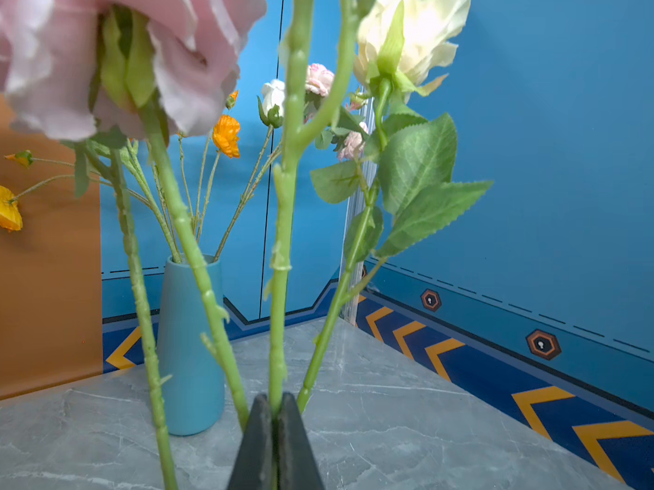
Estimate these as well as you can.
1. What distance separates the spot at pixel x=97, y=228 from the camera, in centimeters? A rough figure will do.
45 cm
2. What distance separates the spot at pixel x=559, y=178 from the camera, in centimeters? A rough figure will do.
57 cm
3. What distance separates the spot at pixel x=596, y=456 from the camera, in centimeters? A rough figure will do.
57 cm
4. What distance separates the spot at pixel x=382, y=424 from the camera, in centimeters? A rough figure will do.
50 cm
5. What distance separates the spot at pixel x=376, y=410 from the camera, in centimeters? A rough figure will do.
52 cm
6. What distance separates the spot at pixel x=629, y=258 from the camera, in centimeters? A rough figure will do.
53 cm
